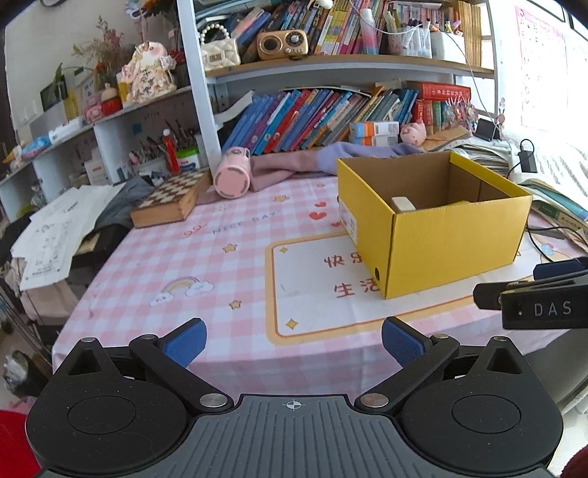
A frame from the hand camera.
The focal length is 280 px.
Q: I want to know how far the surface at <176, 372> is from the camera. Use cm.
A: Somewhere near 7.1cm.
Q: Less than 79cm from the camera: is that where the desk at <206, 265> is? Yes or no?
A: Yes.
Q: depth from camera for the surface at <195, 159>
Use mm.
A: Somewhere near 803mm.
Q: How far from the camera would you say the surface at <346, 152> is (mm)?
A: That's 706mm.
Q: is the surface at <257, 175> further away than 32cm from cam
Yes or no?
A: Yes.
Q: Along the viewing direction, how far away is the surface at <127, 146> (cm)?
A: Roughly 87.7cm from the viewpoint.
